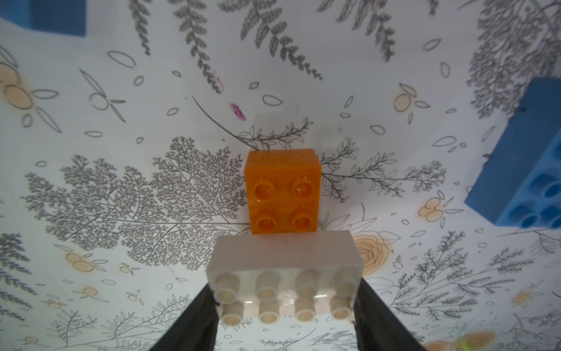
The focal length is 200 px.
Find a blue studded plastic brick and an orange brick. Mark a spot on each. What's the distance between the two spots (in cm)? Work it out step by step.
Blue studded plastic brick: at (515, 194), depth ~ 9.0 cm
Orange brick: at (283, 173), depth ~ 7.6 cm
Gap in the image plane ~ 10.7 cm
Depth gap = 9.0 - 7.6 = 1.4 cm
Straight-line distance = sqrt(gap in the image plane**2 + depth gap**2) = sqrt(10.7**2 + 1.4**2) = 10.8 cm
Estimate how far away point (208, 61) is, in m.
0.075
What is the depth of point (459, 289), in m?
0.152
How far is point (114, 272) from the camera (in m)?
0.124
